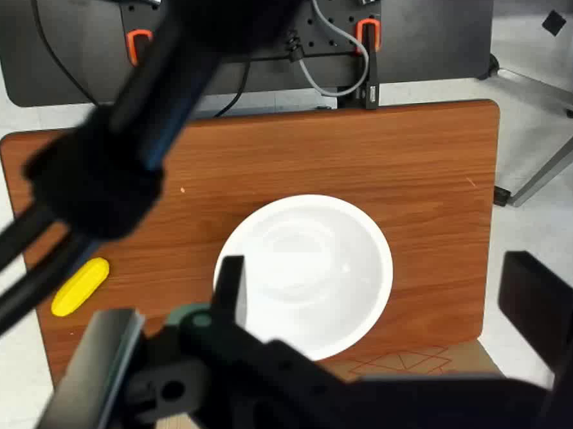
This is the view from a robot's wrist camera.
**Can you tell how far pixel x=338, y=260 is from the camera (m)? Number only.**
0.596

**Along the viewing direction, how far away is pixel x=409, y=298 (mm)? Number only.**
642

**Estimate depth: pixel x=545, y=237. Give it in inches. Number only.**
58.0

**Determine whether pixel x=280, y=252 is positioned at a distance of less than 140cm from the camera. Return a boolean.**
true

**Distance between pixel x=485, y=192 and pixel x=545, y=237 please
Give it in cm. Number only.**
102.8

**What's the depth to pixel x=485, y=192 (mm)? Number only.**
616

